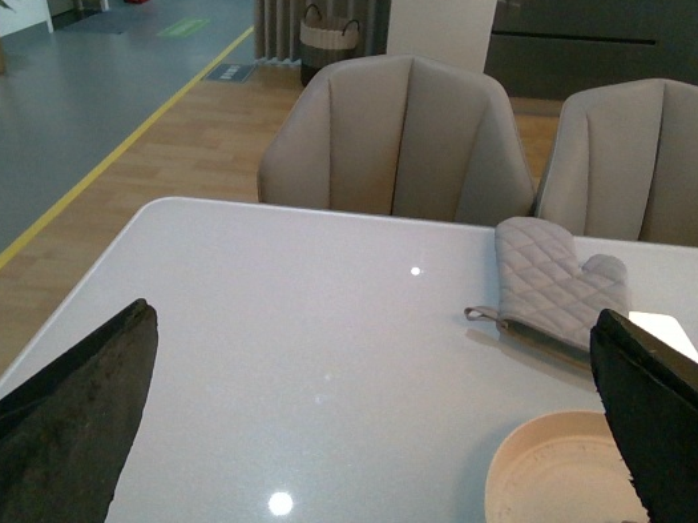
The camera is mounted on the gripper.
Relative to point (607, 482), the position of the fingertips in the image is higher.
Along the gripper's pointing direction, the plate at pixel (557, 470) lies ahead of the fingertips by 189 mm.
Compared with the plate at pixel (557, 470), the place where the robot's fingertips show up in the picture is higher.
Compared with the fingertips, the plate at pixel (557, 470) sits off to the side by 184 mm right.
